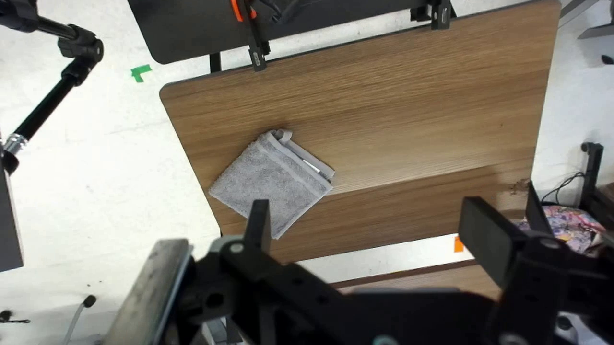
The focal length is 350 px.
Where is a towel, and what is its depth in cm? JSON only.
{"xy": [276, 173], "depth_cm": 66.0}
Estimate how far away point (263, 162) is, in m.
0.645
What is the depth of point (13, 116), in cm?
133.5
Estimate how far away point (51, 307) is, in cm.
194.8
